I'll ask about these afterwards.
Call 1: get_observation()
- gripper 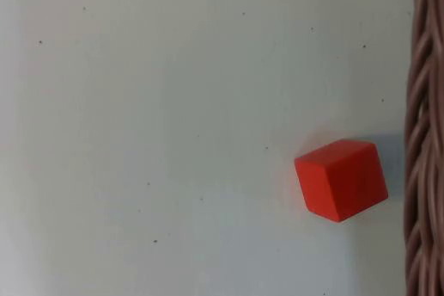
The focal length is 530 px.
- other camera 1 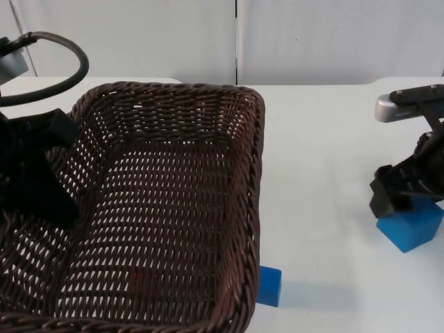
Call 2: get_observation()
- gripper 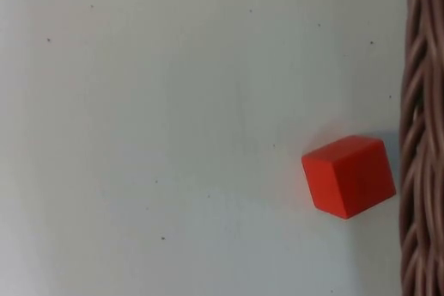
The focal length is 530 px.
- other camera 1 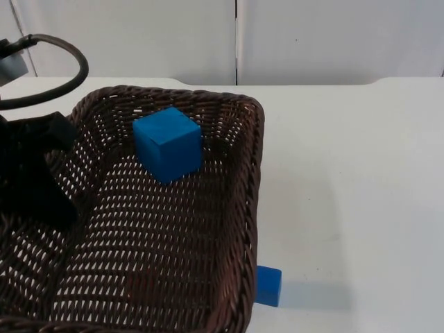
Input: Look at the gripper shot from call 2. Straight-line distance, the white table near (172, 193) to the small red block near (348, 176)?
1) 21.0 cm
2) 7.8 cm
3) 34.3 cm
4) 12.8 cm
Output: 2
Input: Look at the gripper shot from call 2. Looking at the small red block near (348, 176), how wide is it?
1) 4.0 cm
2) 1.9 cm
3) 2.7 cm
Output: 1
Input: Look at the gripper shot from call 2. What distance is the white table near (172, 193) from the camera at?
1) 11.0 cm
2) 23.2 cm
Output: 2
